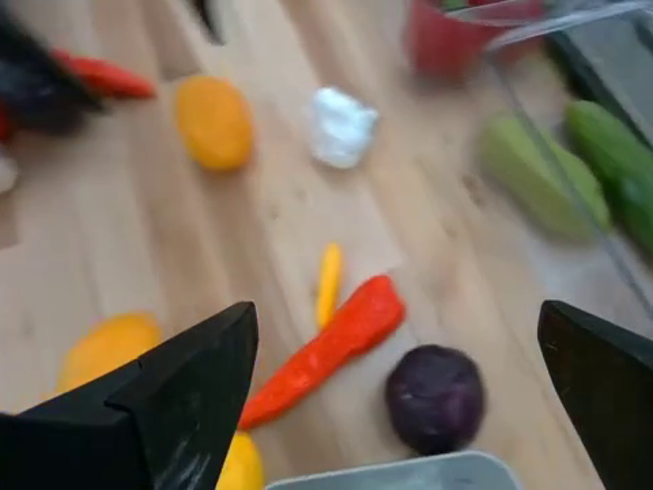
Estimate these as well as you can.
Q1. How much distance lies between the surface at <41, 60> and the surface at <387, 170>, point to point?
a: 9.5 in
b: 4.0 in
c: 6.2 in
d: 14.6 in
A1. a

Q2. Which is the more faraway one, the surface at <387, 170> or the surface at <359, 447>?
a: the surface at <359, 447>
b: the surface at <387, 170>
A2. b

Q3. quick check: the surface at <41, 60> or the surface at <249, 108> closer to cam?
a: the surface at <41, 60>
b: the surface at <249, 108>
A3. a

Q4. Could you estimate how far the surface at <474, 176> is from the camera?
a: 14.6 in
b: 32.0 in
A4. a

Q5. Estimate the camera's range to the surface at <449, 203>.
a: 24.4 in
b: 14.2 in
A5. b

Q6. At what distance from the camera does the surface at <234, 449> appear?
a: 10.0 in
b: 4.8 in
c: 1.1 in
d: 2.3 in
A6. a

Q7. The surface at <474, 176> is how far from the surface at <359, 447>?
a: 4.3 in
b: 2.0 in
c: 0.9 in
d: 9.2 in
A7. d

